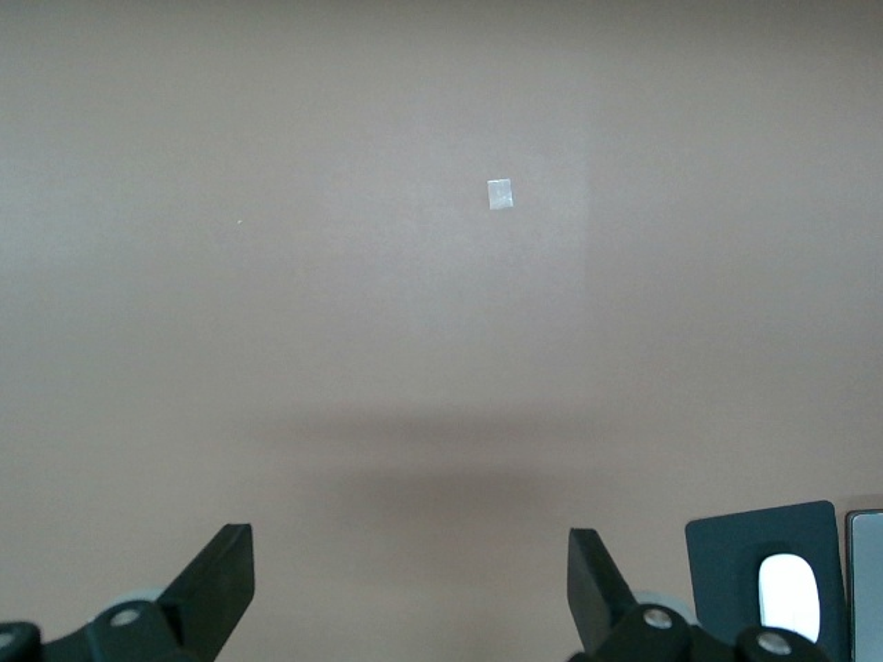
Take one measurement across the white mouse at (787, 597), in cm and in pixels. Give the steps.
Actual span ≈ 6.1 cm
Edges: (759, 597), (818, 597)
Span in the image = 818 − 759 = 59 px
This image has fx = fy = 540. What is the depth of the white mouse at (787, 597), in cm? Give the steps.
Depth = focal length × actual span ÷ span in the image = 540 × 6.1 ÷ 59 = 55.8 cm
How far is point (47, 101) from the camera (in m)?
0.56
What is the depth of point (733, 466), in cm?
57.5
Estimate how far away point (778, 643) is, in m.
0.09
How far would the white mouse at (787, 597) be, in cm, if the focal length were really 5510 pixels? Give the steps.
Depth = focal length × actual span ÷ span in the image = 5510 × 6.1 ÷ 59 = 569.7 cm
